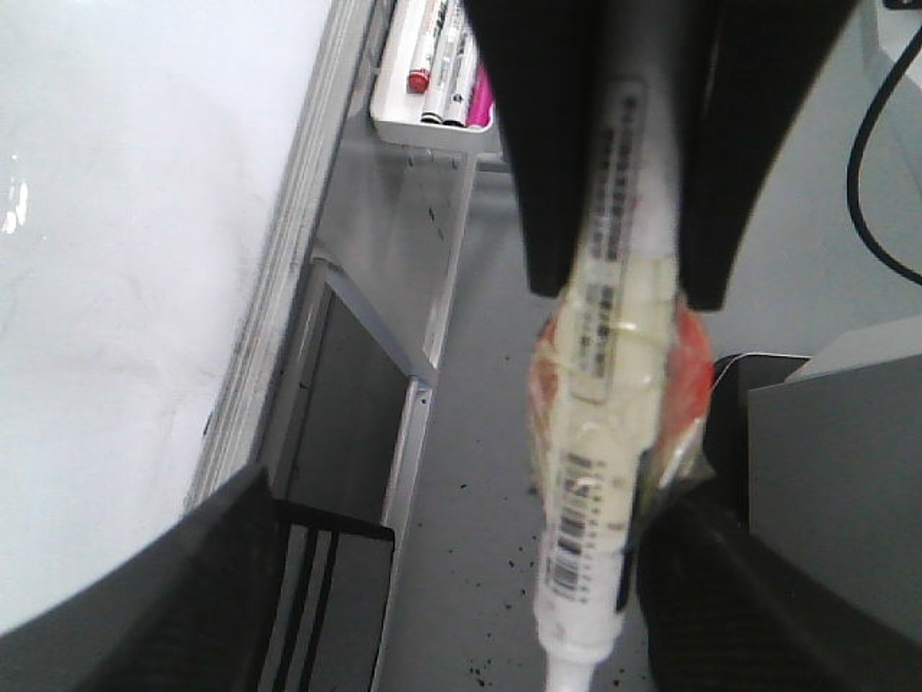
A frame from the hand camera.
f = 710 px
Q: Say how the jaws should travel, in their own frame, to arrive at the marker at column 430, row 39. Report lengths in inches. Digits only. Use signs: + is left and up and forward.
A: (+0.6, +3.1, +17.4)
